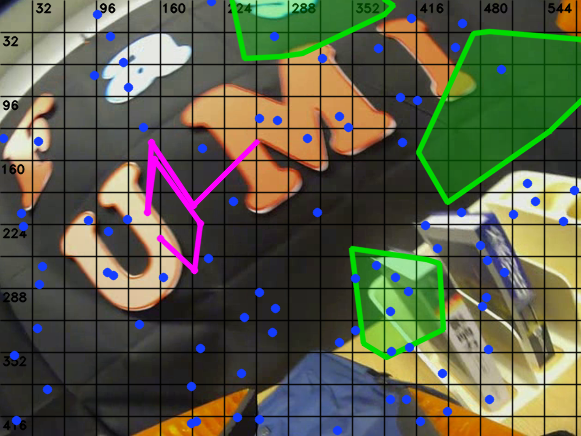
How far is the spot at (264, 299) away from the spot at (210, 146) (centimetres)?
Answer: Around 40.3 centimetres
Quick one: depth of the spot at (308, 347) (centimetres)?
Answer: Around 65.8 centimetres
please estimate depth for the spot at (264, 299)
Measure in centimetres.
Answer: Around 64.6 centimetres
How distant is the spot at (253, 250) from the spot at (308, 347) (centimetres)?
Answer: Around 30.6 centimetres
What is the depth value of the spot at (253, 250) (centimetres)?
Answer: Around 62.7 centimetres
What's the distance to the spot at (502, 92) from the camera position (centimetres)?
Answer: Around 54.7 centimetres
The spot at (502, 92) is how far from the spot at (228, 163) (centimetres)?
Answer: Around 69.7 centimetres
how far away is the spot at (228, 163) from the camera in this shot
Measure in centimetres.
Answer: Around 60.4 centimetres
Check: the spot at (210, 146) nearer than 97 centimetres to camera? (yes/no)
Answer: Yes
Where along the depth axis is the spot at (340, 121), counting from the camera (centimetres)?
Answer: Around 60.8 centimetres
